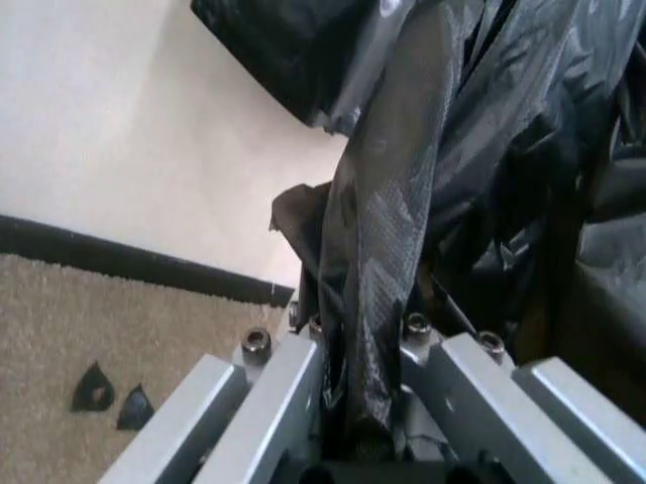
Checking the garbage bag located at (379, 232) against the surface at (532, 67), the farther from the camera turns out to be the surface at (532, 67).
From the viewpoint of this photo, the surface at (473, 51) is 12.0 centimeters away.
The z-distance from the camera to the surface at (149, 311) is 50.6 centimeters.
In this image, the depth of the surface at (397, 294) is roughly 9.6 centimeters.
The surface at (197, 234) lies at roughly 50.5 centimeters from the camera.
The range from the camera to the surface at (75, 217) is 41.0 centimeters.
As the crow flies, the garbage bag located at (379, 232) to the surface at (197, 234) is 45.7 centimeters.
